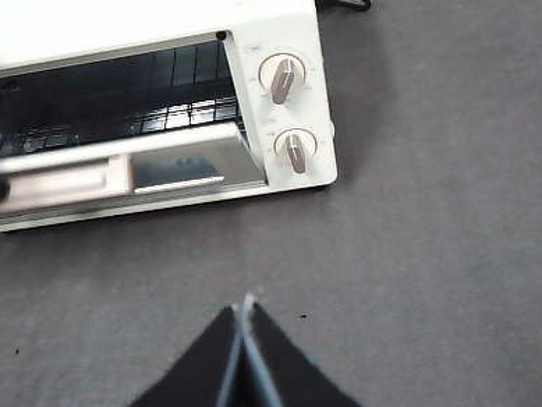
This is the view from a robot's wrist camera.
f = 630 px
distance from camera to the surface at <243, 152> - 54.3 cm.
measured depth of the oven located at <117, 77> - 56.7 cm.
camera range to the surface at <537, 248> - 52.4 cm.
the oven located at <117, 77> distance from the surface at <321, 94> - 19.2 cm.
the surface at <321, 94> observed depth - 50.6 cm.
